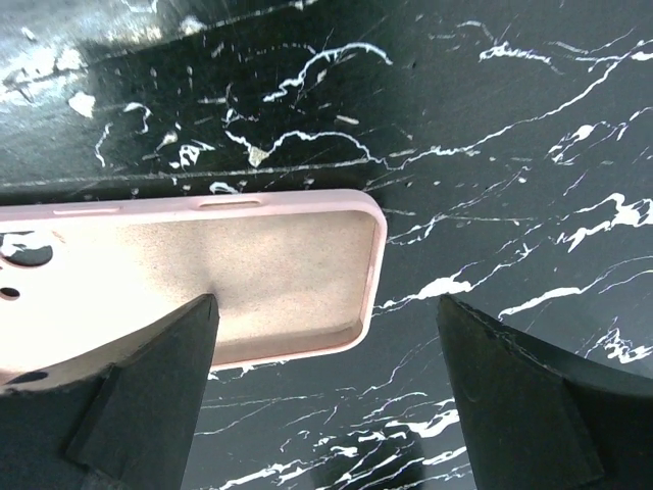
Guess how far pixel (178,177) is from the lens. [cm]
About 12.6 centimeters.
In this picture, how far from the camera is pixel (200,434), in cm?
About 20.6 centimeters.
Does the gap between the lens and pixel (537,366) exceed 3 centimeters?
Yes.
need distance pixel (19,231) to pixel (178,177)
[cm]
About 4.9 centimeters.
